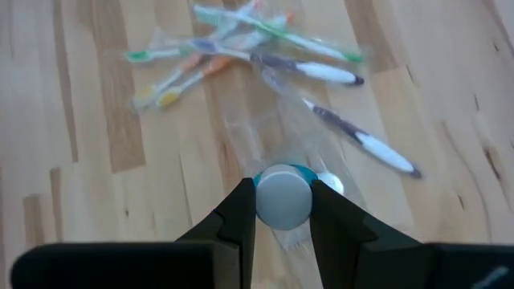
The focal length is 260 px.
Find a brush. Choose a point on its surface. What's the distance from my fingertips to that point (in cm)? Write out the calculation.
Where the fingertips would meet: at (282, 190), depth ≈ 10.9 cm
Brush: at (325, 72), depth ≈ 26.6 cm
Forward = object depth - fingertip depth = 26.6 - 10.9 = 15.7 cm
Right of the fingertips ≈ 5.9 cm
Down from the fingertips ≈ -9.3 cm
Distance = sqrt(forward^2 + right^2 + down^2) = sqrt(15.7^2 + 5.9^2 + (-9.3)^2) = 19.2 cm
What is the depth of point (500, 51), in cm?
24.9
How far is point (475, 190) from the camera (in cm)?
23.8
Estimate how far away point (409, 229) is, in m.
0.24
